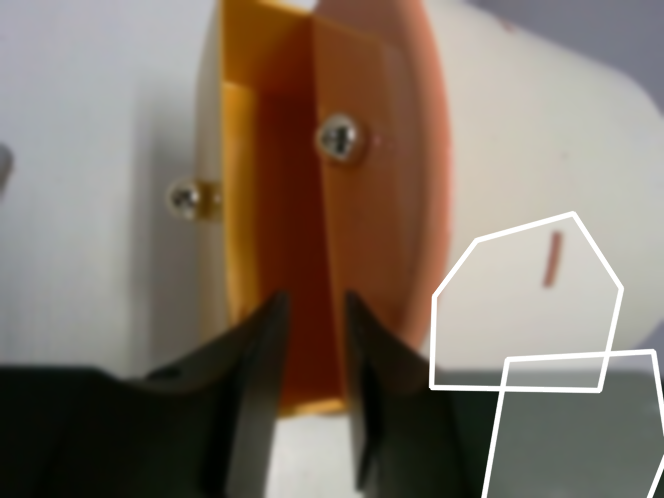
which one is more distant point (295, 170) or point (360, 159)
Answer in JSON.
{"result": "point (295, 170)"}
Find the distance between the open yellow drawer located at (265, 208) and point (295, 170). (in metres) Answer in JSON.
{"result_m": 0.035}
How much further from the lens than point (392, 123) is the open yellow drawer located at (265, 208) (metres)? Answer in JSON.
{"result_m": 0.101}
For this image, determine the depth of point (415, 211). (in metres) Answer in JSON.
{"result_m": 0.134}
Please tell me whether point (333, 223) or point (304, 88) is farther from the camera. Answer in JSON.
{"result": "point (304, 88)"}
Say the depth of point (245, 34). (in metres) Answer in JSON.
{"result_m": 0.233}
